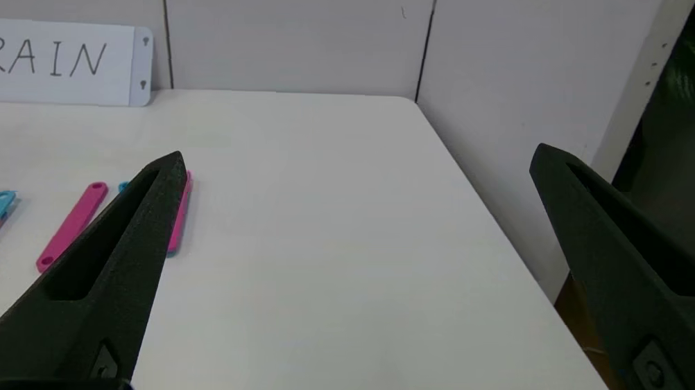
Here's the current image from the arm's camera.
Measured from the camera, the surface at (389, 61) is 73.6 cm away.
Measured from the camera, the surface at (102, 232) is 9.0 cm away.
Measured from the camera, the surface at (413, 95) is 77.4 cm away.
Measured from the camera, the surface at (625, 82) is 36.4 cm away.
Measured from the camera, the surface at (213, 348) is 31.0 cm away.
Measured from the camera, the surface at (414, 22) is 70.7 cm away.
